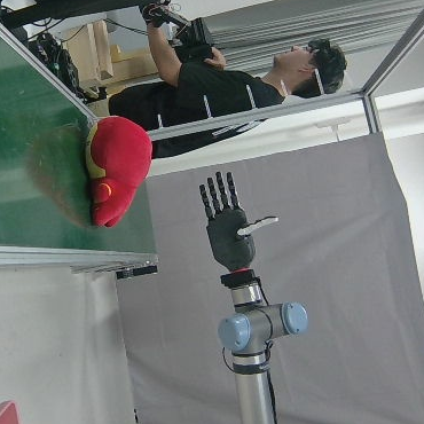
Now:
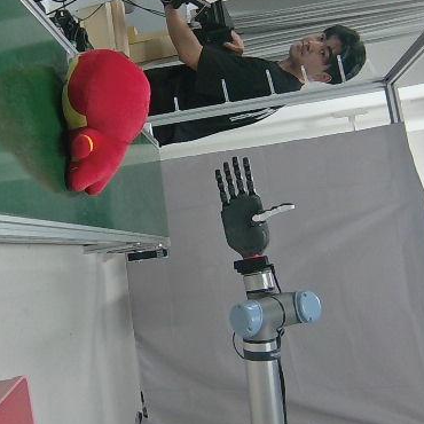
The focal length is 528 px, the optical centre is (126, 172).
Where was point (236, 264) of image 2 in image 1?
[223, 278]
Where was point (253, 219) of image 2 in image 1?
[238, 233]
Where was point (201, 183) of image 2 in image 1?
[186, 199]
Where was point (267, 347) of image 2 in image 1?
[256, 360]
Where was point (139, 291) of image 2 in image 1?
[129, 308]
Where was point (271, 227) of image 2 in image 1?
[256, 240]
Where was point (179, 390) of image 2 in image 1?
[172, 406]
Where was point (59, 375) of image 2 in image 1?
[50, 397]
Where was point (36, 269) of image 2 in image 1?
[23, 292]
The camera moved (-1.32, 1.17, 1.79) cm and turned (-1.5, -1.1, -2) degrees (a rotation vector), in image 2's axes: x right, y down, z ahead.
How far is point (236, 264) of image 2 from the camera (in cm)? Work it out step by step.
In image 1: (223, 278)
Lens distortion: small
Without the rotation = (223, 278) rotated by (1.5, 1.1, 2) degrees = (229, 268)
Shift in x = 229 − 236 = -7 px, too small to triangulate
Depth by eye ≈ 133.7 cm
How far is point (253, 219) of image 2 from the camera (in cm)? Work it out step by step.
In image 1: (238, 233)
Lens distortion: small
Without the rotation = (238, 233) rotated by (1.5, 1.1, 2) degrees = (246, 223)
Shift in x = 246 − 253 = -7 px, too small to triangulate
Depth by eye ≈ 135.4 cm
